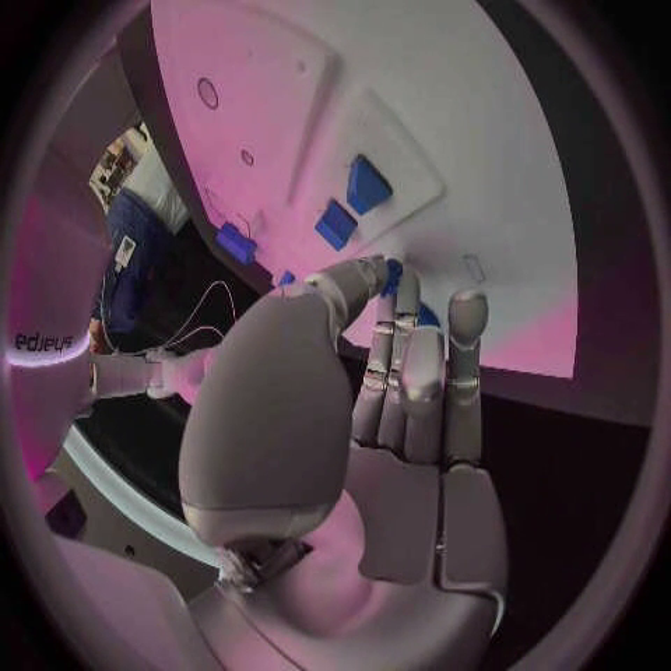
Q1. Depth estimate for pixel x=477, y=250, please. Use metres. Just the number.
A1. 0.085

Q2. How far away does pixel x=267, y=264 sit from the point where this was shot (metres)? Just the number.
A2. 0.311

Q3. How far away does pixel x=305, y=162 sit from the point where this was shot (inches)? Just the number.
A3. 4.1

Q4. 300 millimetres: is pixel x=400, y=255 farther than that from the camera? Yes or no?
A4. No.

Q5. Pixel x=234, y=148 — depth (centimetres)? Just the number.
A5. 10.8

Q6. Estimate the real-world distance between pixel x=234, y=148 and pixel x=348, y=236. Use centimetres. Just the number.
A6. 11.1

